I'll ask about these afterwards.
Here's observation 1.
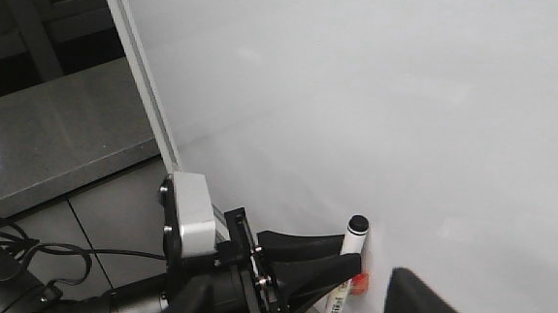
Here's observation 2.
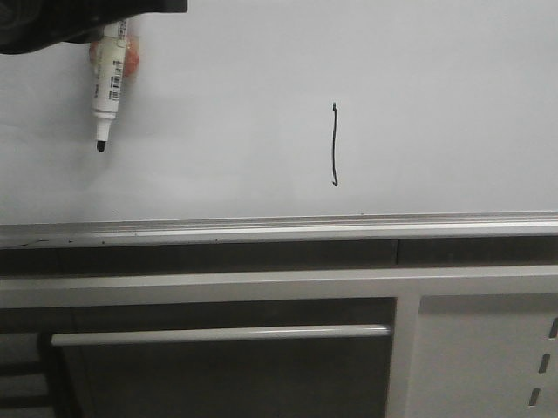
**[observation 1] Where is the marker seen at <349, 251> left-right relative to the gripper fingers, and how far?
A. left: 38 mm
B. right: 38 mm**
B

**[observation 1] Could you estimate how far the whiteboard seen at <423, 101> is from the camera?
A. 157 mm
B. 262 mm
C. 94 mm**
B

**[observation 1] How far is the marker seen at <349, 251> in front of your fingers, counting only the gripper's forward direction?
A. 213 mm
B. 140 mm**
A

